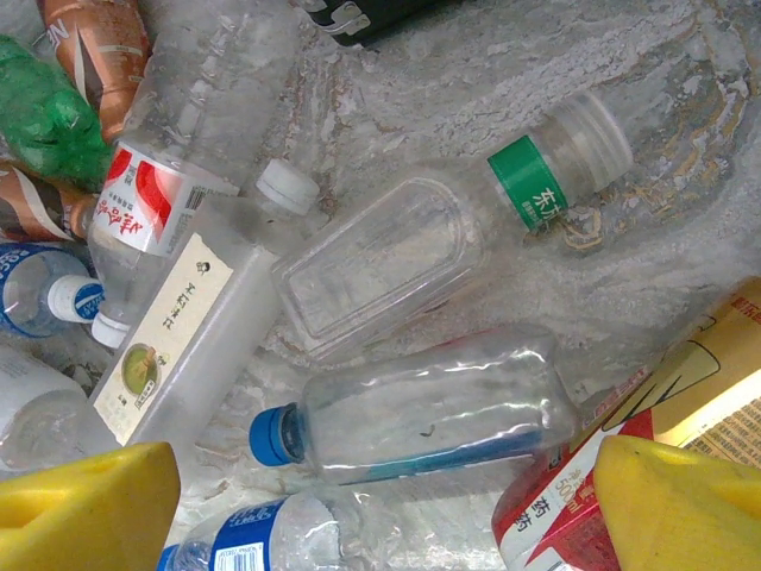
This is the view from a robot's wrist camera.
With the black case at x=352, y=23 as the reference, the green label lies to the right in the picture.
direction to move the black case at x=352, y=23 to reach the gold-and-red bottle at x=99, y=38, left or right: left
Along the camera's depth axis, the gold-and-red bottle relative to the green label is farther.
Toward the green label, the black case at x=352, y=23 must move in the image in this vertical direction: down.
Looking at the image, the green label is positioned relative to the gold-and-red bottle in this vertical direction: down.
